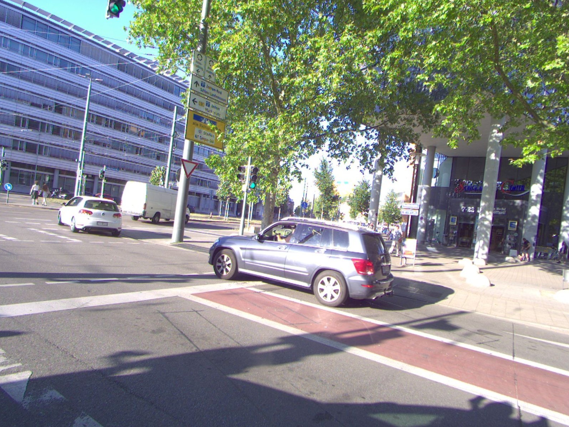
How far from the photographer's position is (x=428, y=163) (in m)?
34.8

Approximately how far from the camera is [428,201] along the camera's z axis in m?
34.7

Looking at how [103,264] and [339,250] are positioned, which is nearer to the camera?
[339,250]

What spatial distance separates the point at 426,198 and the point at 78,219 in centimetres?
3055

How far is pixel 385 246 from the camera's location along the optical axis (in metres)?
6.83

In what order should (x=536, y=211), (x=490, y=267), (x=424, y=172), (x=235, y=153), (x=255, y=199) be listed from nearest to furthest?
(x=255, y=199)
(x=235, y=153)
(x=490, y=267)
(x=536, y=211)
(x=424, y=172)

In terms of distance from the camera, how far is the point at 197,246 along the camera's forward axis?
1451 cm

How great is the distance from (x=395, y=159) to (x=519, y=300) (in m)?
14.1

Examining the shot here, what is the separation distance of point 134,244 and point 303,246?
797 centimetres

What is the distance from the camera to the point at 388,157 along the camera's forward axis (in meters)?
19.2

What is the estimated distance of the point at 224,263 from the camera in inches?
329

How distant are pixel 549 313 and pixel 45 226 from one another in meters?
17.8

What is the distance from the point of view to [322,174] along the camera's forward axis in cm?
3857

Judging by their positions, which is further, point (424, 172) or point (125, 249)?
point (424, 172)

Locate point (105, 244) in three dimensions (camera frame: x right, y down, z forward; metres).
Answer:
(-5.98, 1.00, 11.83)

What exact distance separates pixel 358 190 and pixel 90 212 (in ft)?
117

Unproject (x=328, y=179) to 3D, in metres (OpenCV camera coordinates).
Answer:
(4.71, -3.45, 37.74)

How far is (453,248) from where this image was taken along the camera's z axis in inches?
1290

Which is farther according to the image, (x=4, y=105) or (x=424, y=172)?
(x=4, y=105)

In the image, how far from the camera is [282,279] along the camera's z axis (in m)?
7.40

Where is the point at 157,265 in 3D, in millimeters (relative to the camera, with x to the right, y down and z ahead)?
(-3312, 1320, 9210)

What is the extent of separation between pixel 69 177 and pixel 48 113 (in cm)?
967

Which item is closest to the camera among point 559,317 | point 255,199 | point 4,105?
point 559,317
